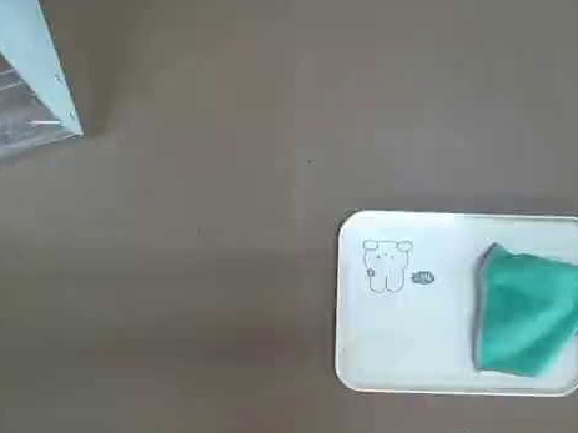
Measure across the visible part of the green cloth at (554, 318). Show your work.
Physical size: about 12.5 cm
Edges: (547, 366), (564, 262)
Size in the image = sqrt((564 - 547)^2 + (366 - 262)^2) = 105 px
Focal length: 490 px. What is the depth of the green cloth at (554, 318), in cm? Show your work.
Distance = focal length * physical size / size in the image = 490 * 12.5 / 105 = 58.3 cm
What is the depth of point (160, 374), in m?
0.598
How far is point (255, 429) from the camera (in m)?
0.605
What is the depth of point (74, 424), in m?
0.606
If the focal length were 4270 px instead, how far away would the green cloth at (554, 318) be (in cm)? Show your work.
Distance = focal length * physical size / size in the image = 4270 * 12.5 / 105 = 508.3 cm
